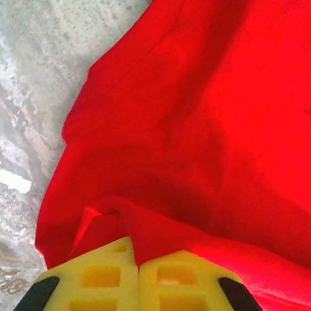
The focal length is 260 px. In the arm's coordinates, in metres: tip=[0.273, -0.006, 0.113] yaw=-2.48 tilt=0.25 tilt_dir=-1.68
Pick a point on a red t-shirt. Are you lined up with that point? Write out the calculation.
Red t-shirt: at (215, 130)
Where the gripper would land: (114, 168)
Offset right in the picture ~ 0.074 m
Offset up in the picture ~ 0.027 m
Picture right, in the arm's axes = (cos(yaw), sin(yaw)) = (cos(-2.48), sin(-2.48)) = (-0.789, -0.614)
Picture up, in the arm's axes = (-sin(yaw), cos(yaw)) = (0.614, -0.789)
Move = offset right * picture right + offset up * picture up = 0.074 * (-0.789, -0.614) + 0.027 * (0.614, -0.789) = (-0.042, -0.067) m
New position = tip + move = (0.273, -0.006) + (-0.042, -0.067) = (0.231, -0.073) m
Distance to move = sqrt((-0.042)**2 + (-0.067)**2) = 0.079 m
Lined up (within 0.02 m)? 0.079 >= 0.02, so no
